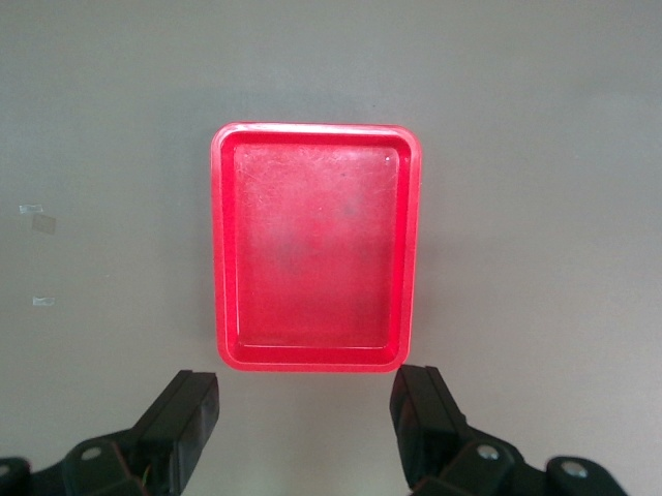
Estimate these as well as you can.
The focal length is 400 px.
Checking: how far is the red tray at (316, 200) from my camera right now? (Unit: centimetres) around 53.8 centimetres
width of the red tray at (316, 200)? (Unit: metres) around 0.261 metres
